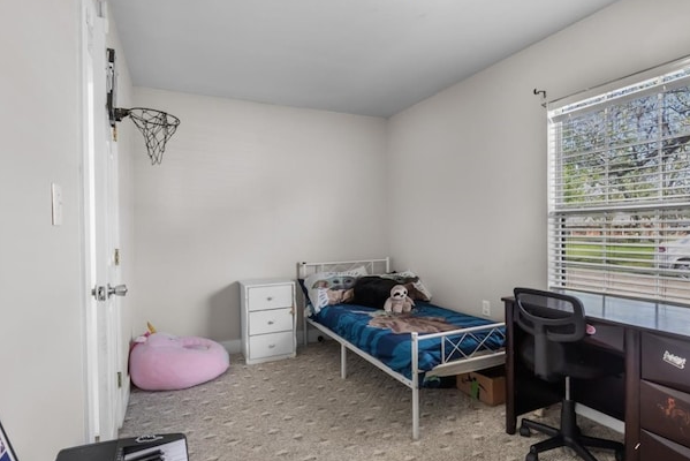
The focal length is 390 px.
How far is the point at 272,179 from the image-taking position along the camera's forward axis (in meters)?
4.01

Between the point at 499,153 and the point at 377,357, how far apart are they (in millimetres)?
1803

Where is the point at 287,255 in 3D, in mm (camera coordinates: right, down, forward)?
(-604, 260, 4075)

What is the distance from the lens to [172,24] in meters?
2.48

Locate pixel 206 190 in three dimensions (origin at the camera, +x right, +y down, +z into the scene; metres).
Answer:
(-1.33, -0.38, 3.74)

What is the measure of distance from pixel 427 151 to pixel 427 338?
2133mm

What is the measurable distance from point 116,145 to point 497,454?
111 inches

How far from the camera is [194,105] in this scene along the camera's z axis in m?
3.68

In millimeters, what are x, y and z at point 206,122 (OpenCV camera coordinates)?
(-1327, -1034, 3734)

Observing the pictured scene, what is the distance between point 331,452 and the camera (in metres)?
2.12

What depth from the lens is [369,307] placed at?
355 centimetres

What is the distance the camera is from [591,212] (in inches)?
95.7

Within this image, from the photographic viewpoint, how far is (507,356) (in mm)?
2316

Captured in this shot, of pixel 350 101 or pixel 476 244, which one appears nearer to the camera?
pixel 476 244

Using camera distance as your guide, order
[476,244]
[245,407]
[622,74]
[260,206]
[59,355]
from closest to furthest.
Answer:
1. [59,355]
2. [622,74]
3. [245,407]
4. [476,244]
5. [260,206]

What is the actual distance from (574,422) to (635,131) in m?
1.65

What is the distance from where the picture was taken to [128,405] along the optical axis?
8.90ft

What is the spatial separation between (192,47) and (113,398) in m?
2.32

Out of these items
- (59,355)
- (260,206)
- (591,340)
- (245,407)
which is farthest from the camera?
(260,206)

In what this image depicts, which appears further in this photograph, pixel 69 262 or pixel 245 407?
pixel 245 407

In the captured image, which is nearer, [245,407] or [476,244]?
[245,407]

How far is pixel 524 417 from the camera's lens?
2.44m

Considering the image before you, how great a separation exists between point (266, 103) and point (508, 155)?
239cm
